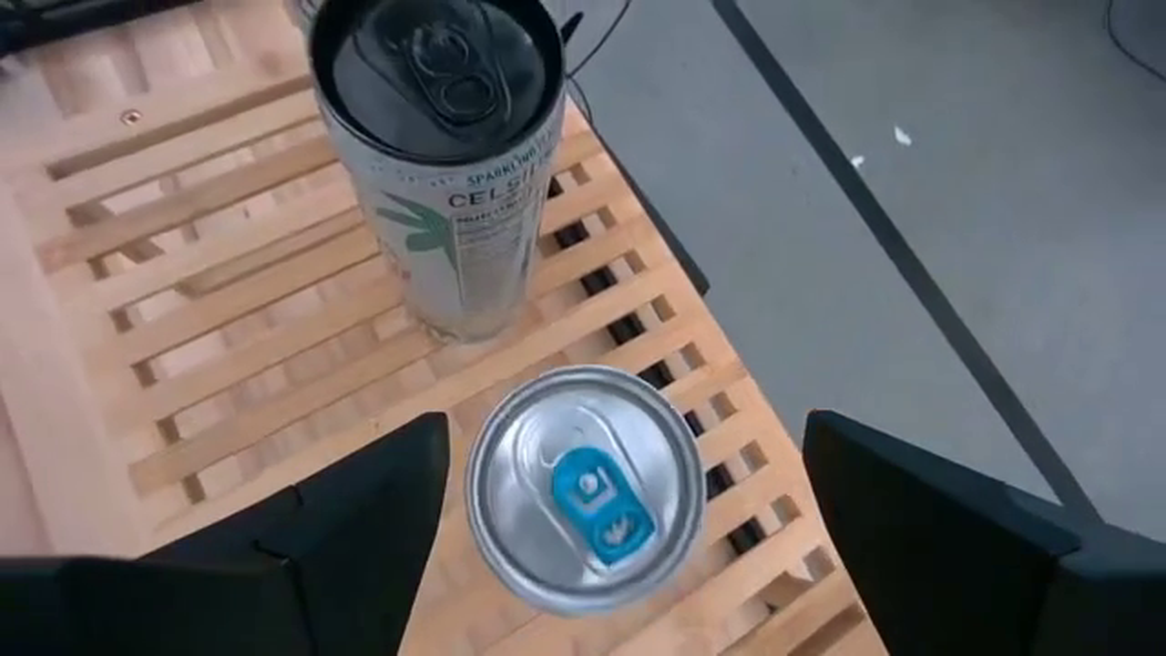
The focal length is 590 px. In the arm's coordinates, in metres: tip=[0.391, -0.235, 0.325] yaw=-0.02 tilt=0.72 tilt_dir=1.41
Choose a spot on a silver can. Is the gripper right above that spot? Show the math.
Silver can: at (583, 491)
Going straight down, the gripper lands at: (614, 449)
Offset right in the picture ≈ -0.006 m
Offset up in the picture ≈ -0.009 m
Picture right, in the arm's axes = (cos(yaw), sin(yaw)) = (cos(-0.02), sin(-0.02)) = (1.000, -0.020)
Picture up, in the arm's axes = (-sin(yaw), cos(yaw)) = (0.020, 1.000)
Move = offset right × picture right + offset up × picture up = -0.006 × (1.000, -0.020) + (-0.009) × (0.020, 1.000) = (-0.006, -0.009) m
Target = tip + move = (0.391, -0.235) + (-0.006, -0.009) = (0.385, -0.244) m
Length of the move = √((-0.006)² + (-0.009)²) = 0.011 m
Lined up (within 0.02 m)? 0.011 < 0.02, so yes
